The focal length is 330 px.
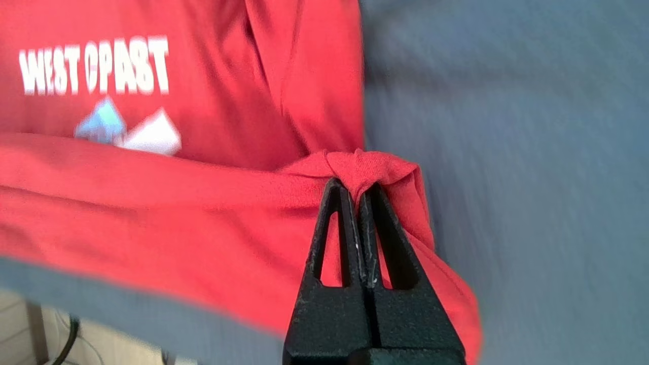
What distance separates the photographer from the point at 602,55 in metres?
0.13

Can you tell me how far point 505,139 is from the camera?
0.14 meters

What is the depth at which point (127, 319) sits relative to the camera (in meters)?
0.27

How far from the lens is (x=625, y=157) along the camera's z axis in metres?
0.13

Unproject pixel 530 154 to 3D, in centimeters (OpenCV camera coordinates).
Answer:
(9.1, -1.3, 14.3)

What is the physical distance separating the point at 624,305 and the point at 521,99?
0.10 meters

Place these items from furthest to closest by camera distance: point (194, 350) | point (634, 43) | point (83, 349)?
point (83, 349), point (194, 350), point (634, 43)

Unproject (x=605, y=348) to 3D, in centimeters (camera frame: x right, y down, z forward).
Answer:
(13.1, 7.6, 14.9)

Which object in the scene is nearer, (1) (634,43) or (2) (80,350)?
(1) (634,43)

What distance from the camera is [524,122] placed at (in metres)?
0.14

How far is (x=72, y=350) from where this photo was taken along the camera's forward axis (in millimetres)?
1349

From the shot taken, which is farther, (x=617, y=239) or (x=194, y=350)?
(x=194, y=350)

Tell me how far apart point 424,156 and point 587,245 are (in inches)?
3.18

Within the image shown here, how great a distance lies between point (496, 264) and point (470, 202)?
0.109ft

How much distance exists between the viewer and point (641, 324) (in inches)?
5.59

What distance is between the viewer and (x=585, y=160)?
0.450ft

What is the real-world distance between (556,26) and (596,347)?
14.6cm

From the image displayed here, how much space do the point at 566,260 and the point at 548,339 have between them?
1.68 inches

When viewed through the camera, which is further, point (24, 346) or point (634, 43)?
point (24, 346)

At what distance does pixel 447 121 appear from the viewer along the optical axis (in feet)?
0.50

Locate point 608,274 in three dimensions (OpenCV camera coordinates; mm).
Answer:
(126, 40, 142)

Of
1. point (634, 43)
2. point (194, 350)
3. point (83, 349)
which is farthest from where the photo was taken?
point (83, 349)
